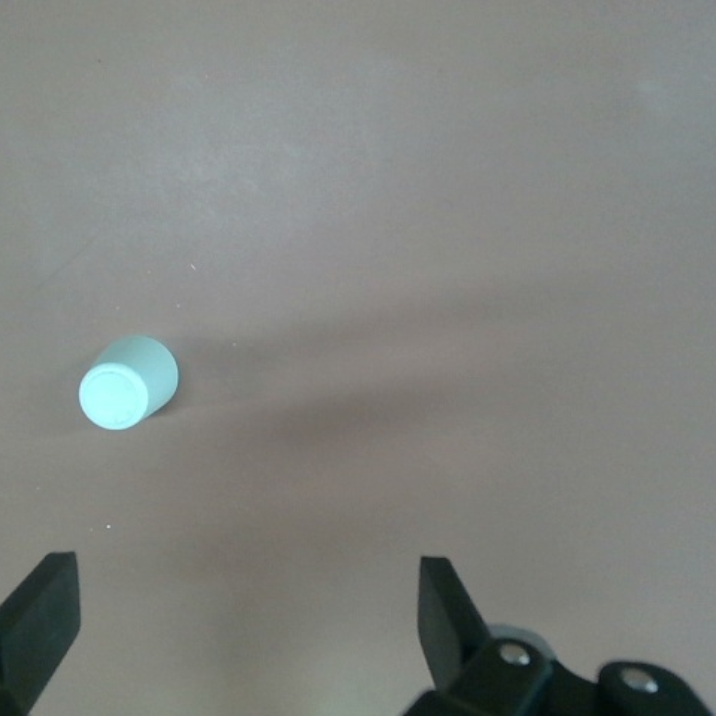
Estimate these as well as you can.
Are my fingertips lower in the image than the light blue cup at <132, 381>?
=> yes
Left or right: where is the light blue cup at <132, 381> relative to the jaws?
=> left
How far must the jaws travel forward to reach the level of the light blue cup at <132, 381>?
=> 12 in
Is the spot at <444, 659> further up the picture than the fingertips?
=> no
